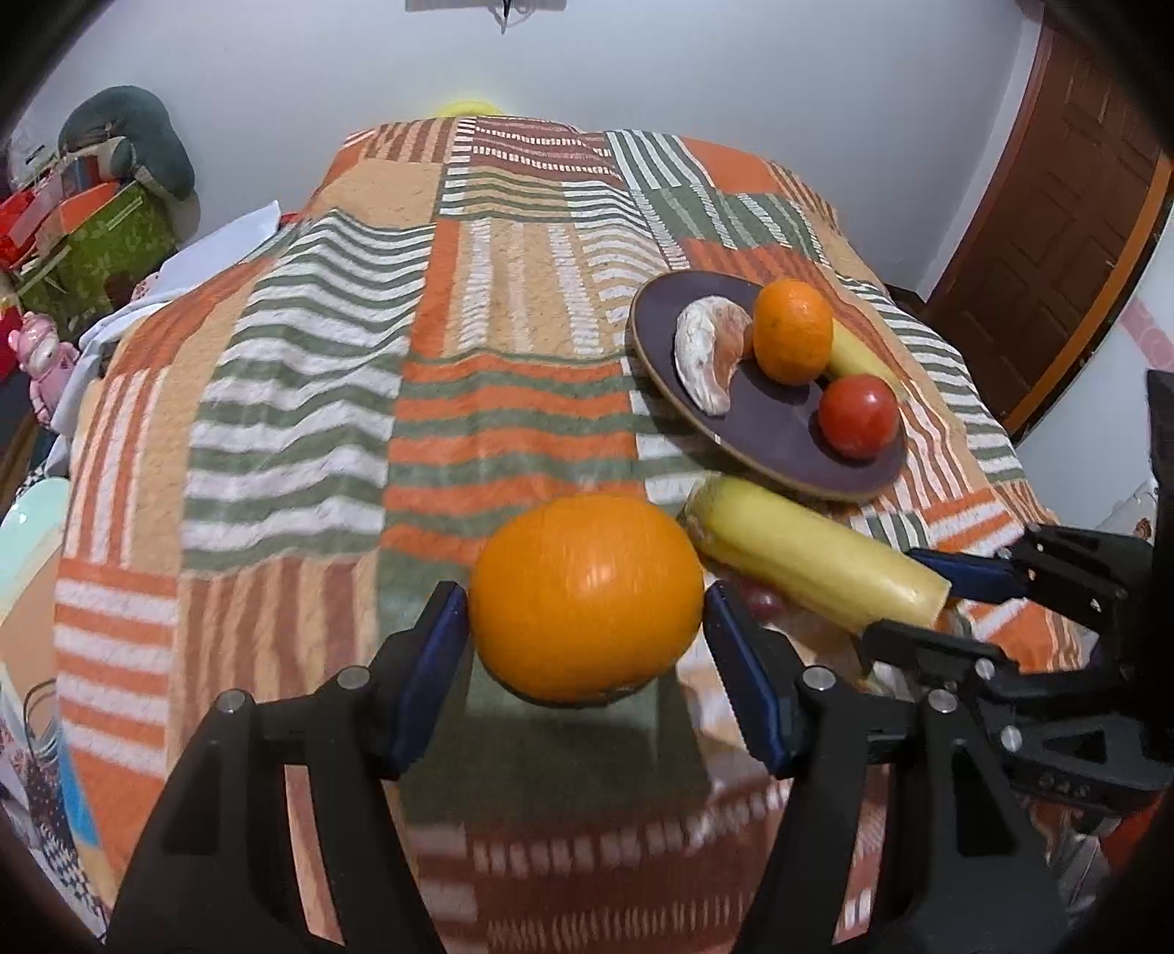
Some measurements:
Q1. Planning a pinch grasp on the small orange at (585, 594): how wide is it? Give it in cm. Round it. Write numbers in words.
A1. Six centimetres

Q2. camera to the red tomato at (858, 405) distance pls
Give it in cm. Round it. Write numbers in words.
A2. Twenty-one centimetres

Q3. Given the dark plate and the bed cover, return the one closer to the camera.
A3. The bed cover

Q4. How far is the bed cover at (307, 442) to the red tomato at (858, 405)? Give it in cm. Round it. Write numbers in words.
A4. Twenty-seven centimetres

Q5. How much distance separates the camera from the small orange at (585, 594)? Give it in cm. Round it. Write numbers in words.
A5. Ten centimetres

